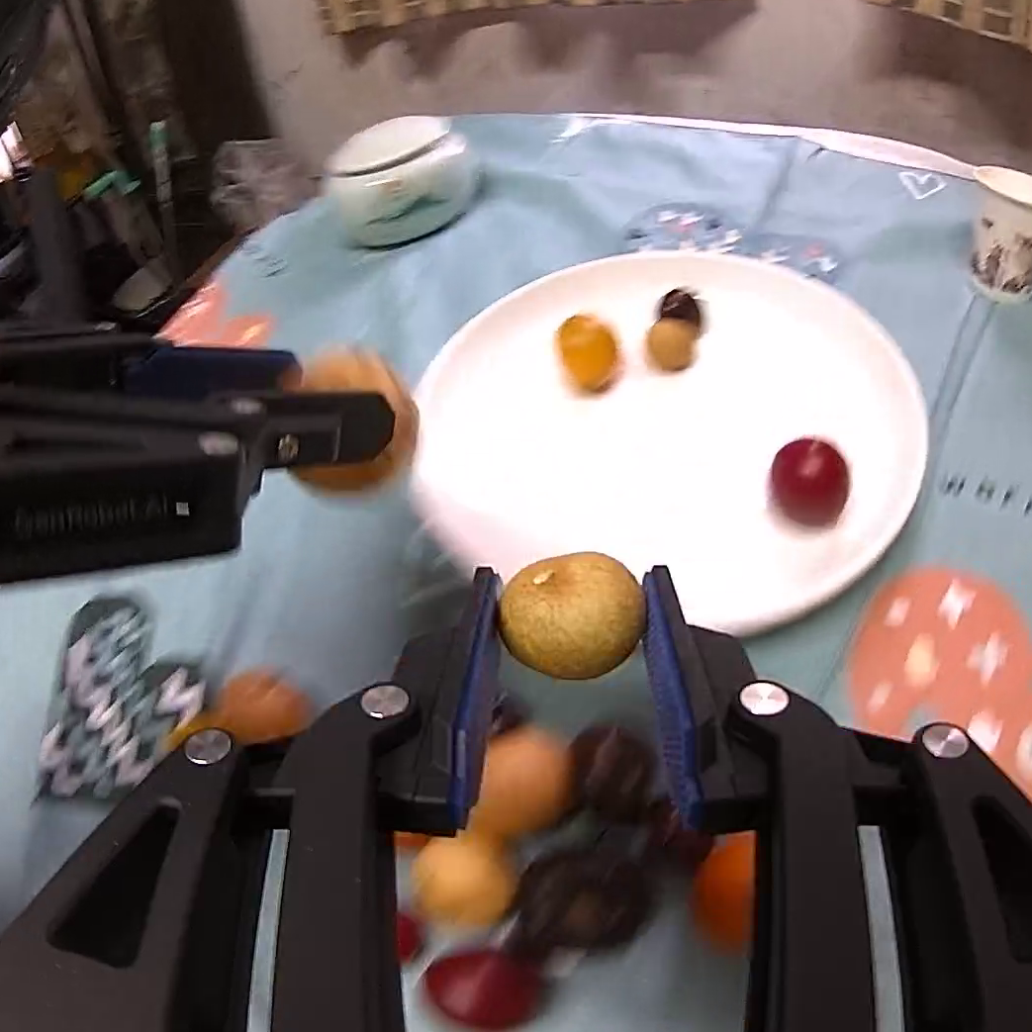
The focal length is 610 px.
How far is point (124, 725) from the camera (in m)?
0.229
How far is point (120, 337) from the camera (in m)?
0.135
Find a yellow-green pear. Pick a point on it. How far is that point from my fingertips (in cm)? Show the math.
Where the fingertips would meet: pixel (581, 600), depth ≈ 12.9 cm
Yellow-green pear: pixel (572, 614), depth ≈ 10.4 cm
Ahead = object depth - fingertip depth = 10.4 - 12.9 = -2.5 cm
Right of the fingertips ≈ -0.2 cm
Down from the fingertips ≈ -0.4 cm
Distance = √(ahead² + right² + down²) = √((-2.5)² + (-0.2)² + (-0.4)²) = 2.5 cm
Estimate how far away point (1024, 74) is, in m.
0.653
